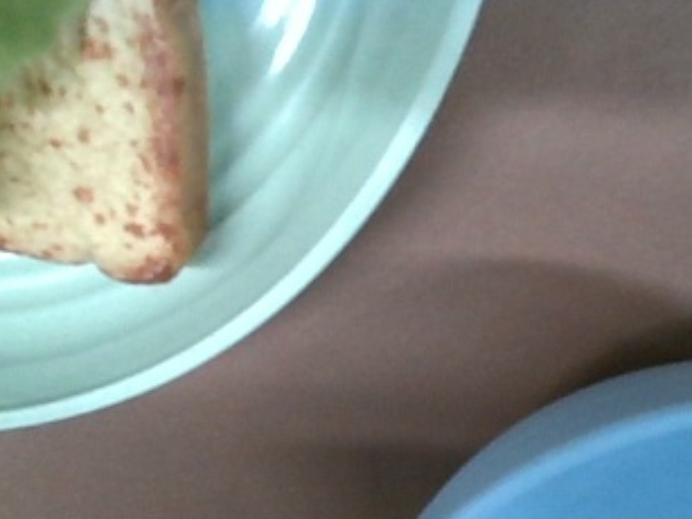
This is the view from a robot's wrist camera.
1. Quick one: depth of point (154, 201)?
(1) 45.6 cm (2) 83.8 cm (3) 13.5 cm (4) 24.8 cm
(3) 13.5 cm
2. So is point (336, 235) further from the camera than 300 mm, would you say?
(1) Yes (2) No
(2) No
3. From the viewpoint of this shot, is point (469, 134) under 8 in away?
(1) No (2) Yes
(2) Yes
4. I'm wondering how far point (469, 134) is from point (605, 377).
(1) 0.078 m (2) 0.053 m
(2) 0.053 m
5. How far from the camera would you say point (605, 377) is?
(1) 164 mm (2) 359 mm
(1) 164 mm
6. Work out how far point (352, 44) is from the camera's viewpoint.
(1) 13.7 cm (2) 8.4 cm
(1) 13.7 cm
